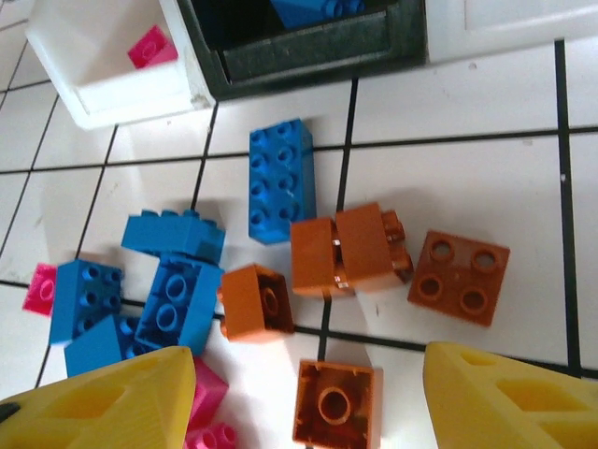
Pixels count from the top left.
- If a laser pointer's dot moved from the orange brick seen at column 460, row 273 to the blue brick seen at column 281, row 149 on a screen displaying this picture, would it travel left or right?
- Left.
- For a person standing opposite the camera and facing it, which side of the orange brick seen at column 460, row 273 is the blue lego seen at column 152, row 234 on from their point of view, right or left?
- Right.
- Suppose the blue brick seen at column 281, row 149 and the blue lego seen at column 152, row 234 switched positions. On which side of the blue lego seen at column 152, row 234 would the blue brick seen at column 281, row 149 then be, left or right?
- Left.
